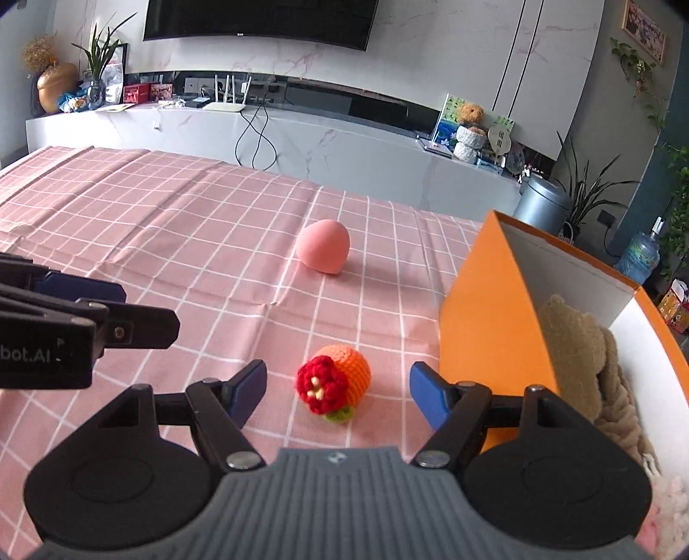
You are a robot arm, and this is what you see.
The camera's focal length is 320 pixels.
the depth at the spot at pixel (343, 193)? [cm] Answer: 49.5 centimetres
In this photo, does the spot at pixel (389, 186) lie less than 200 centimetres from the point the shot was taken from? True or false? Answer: true
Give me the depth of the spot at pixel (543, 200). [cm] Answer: 115.5 centimetres
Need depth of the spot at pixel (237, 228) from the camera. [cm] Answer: 36.3 centimetres
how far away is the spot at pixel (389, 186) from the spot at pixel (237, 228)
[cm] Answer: 120.3 centimetres
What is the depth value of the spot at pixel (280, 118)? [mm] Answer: 1289 millimetres
